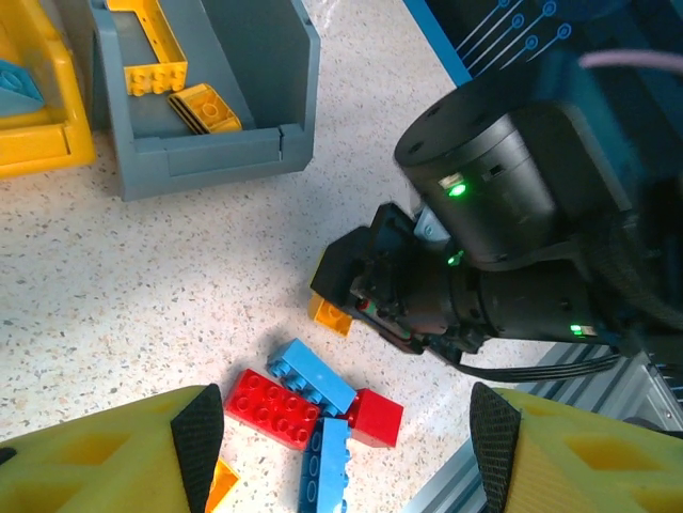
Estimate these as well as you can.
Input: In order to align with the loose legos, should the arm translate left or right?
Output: left
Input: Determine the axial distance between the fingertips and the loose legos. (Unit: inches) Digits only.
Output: 5.6
